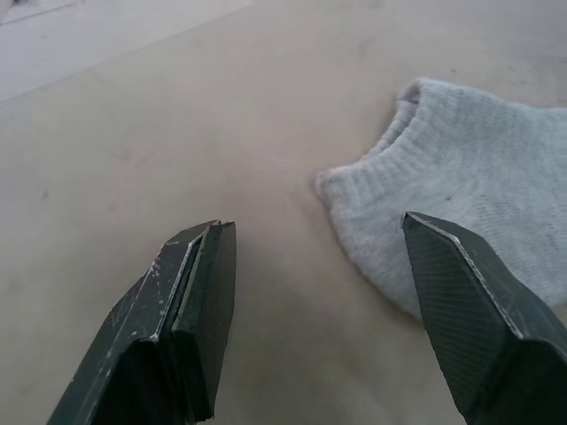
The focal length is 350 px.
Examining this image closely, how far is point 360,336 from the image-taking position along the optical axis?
96 millimetres

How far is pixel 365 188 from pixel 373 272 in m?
0.026

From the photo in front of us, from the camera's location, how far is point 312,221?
0.109 meters

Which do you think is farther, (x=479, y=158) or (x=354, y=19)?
(x=354, y=19)

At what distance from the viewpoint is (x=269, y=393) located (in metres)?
0.086

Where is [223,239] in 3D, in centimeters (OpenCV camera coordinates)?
(-1.4, 0.7, 8.2)

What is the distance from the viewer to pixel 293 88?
0.137 m

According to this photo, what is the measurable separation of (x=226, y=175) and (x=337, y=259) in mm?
45

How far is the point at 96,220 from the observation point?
0.103 m

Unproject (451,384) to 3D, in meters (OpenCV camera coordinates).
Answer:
(0.035, 0.036, 0.071)

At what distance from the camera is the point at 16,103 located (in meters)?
0.124

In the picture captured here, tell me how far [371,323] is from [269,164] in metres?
0.059

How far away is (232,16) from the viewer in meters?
0.161

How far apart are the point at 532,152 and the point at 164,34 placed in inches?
6.05

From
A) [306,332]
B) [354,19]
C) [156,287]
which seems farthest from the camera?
[354,19]

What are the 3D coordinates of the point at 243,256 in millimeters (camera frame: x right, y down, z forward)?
(-12, 13, 103)

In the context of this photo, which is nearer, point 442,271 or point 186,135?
point 442,271

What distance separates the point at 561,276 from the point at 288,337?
8.5 cm

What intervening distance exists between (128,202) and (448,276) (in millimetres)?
91

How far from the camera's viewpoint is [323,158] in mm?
119

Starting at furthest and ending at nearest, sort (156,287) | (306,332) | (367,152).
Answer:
(367,152) → (306,332) → (156,287)

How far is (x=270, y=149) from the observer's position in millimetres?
120

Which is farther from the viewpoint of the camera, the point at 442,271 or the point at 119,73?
the point at 119,73
